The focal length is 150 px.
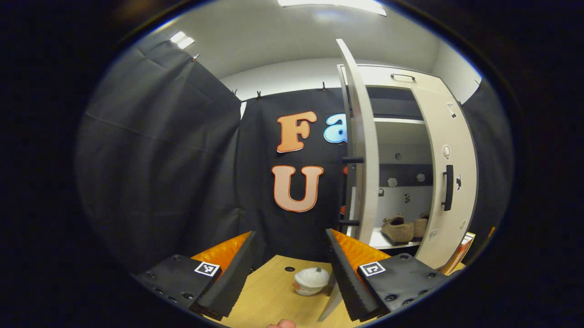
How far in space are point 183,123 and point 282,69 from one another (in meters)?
1.576

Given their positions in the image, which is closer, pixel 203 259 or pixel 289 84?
pixel 203 259

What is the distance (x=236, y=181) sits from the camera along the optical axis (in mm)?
992

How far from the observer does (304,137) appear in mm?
1020

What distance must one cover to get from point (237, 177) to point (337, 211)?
28.86 inches

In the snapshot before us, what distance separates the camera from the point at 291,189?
98.8cm

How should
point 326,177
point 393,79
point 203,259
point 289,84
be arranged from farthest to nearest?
point 289,84, point 326,177, point 393,79, point 203,259

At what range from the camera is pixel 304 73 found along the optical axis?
1420 millimetres

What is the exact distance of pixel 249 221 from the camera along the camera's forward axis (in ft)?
3.111

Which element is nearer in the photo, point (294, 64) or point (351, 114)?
point (351, 114)

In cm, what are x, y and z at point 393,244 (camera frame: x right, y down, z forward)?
(34.5, 30.2, 33.0)

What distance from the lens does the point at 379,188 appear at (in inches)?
22.97

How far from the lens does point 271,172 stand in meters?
1.047

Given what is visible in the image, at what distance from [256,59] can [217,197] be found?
6.996 ft

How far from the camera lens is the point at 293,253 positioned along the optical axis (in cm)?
90.2

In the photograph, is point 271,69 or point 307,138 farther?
point 271,69

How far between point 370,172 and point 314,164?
0.807m

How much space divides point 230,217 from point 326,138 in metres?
0.903

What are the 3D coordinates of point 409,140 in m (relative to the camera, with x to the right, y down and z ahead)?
(0.545, -0.132, 0.503)

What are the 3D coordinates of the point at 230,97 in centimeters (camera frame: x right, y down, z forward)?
(-47.8, -60.4, 95.6)

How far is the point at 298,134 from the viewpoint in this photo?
3.416ft

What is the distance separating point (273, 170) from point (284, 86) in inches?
45.28

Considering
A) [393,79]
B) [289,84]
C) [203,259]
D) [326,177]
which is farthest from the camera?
[289,84]
